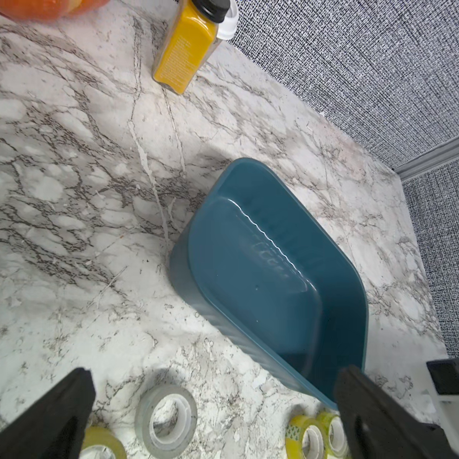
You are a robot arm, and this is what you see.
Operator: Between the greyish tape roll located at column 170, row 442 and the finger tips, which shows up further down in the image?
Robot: the greyish tape roll located at column 170, row 442
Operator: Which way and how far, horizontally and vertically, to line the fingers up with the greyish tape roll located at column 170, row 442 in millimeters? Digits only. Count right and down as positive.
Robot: -31, 134
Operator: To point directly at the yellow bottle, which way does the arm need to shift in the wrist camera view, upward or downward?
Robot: up
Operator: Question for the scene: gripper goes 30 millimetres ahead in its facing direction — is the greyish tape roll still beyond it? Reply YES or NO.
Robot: YES
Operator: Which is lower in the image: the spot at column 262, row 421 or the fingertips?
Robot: the spot at column 262, row 421
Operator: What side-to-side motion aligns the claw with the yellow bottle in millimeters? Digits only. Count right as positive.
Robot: -17
